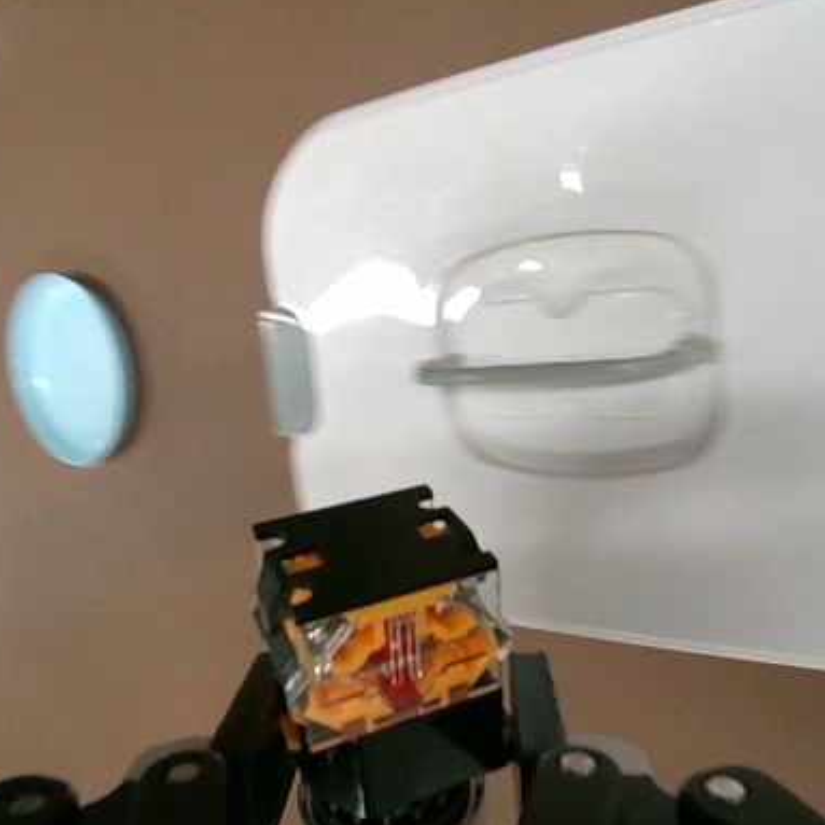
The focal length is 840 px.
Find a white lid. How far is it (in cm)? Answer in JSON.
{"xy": [614, 289], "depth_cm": 32.1}
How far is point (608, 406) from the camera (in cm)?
33.0
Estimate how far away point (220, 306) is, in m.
0.68
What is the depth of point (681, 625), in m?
0.33
